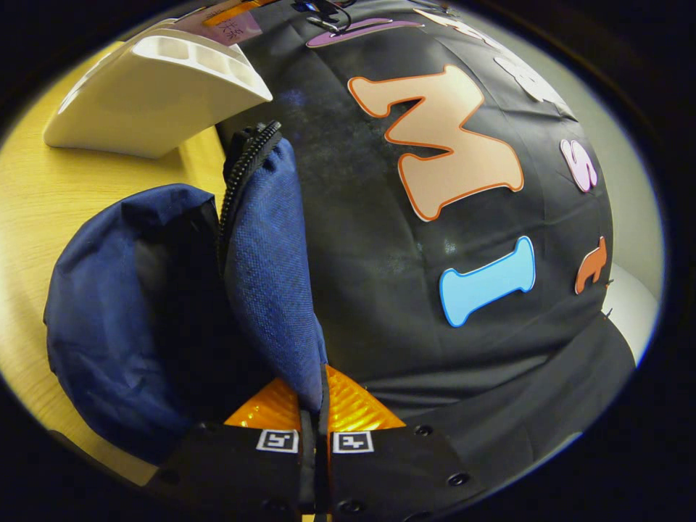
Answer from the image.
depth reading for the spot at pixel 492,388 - 24.5 inches
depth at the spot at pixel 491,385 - 24.3 inches
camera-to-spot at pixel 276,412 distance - 3.0 inches
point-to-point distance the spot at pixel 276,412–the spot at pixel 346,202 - 17.5 inches
